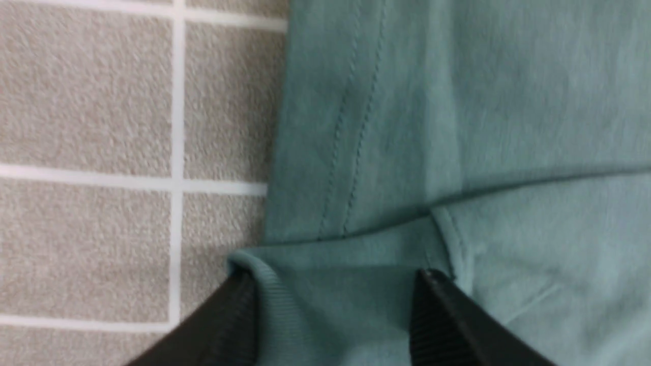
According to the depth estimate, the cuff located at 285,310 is 11.4 centimeters from the camera.
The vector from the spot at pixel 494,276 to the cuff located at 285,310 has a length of 5.5 centimeters.
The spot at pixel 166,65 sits 10.7 centimeters from the camera.
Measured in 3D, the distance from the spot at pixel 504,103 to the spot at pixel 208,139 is 7.3 centimeters.
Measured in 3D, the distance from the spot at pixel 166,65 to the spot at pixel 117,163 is 2.7 centimeters.
